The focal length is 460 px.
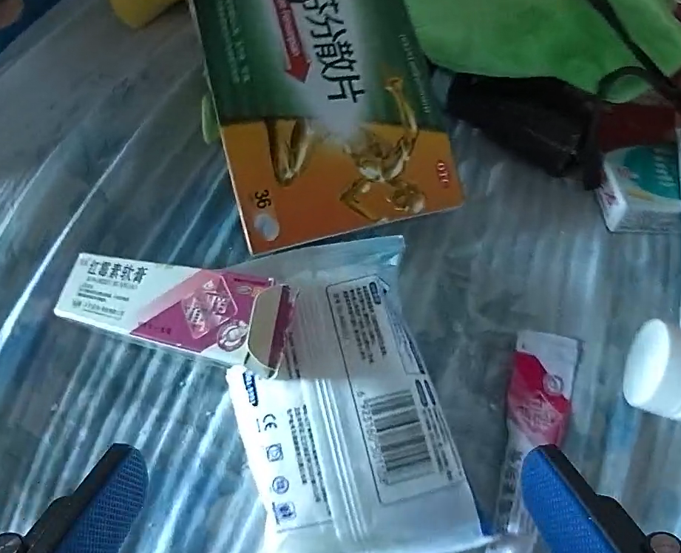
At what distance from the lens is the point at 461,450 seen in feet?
0.469

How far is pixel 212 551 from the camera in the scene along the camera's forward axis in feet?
0.435

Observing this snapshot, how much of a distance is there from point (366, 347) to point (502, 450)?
0.061 meters

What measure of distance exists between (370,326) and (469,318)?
0.144ft

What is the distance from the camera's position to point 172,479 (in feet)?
0.475

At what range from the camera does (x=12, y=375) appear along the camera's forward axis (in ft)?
0.541

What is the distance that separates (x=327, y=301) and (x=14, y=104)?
0.993ft

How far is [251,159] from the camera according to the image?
0.540ft

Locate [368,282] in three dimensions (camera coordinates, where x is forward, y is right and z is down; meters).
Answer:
(0.154, 0.009, 0.002)

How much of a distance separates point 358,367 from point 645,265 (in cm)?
13.9

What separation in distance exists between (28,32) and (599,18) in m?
0.457

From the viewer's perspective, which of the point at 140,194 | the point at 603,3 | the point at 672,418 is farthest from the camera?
the point at 140,194

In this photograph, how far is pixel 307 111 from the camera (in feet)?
0.539

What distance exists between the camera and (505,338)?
161 mm

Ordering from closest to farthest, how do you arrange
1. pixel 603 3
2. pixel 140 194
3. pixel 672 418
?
pixel 672 418 < pixel 603 3 < pixel 140 194

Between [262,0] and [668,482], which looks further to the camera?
[262,0]

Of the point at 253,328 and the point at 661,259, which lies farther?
the point at 661,259

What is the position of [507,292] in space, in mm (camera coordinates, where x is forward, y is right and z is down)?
(169, 65, 5)

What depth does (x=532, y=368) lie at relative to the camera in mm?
151

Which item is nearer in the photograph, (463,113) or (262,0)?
(262,0)

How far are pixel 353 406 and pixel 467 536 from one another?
0.053m

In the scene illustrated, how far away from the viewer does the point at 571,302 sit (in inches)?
6.50

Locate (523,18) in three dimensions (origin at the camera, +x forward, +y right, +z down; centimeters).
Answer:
(16.5, 7.9, -11.5)
